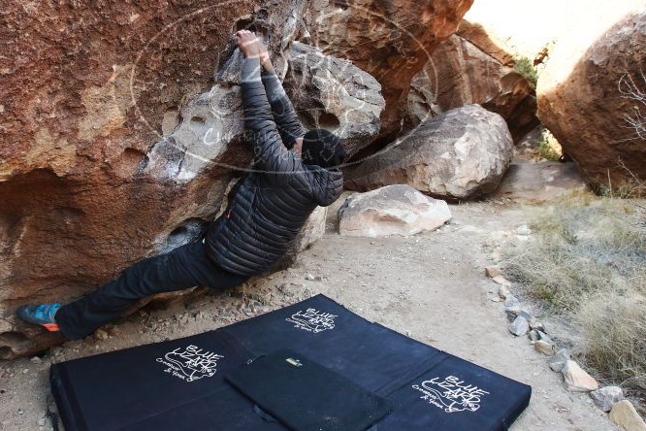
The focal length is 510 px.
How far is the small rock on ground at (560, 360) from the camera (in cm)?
259.6
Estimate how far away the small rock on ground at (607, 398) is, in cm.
230.5
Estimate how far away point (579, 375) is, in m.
2.426
